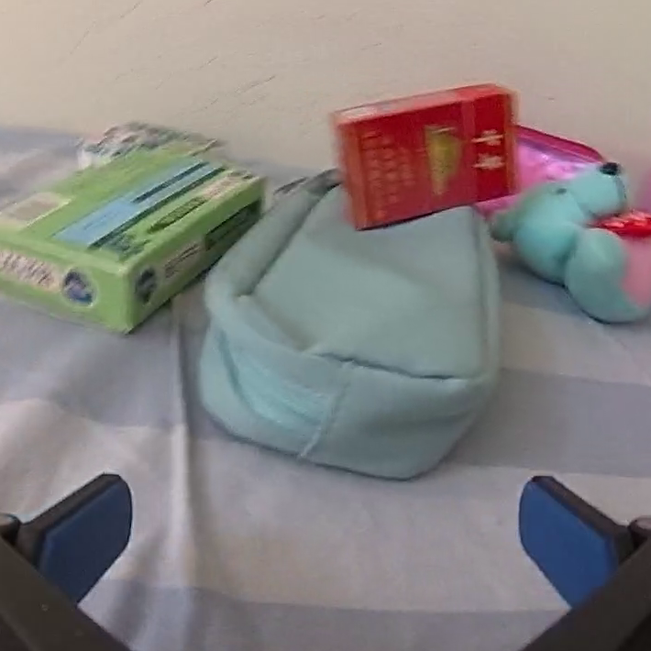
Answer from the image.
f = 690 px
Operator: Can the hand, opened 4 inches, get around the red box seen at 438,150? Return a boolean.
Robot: true
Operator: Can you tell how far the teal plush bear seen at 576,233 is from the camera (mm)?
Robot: 321 millimeters
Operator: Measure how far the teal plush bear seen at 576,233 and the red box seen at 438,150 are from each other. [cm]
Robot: 8.0 centimeters
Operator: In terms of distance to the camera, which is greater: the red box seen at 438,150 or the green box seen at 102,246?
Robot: the red box
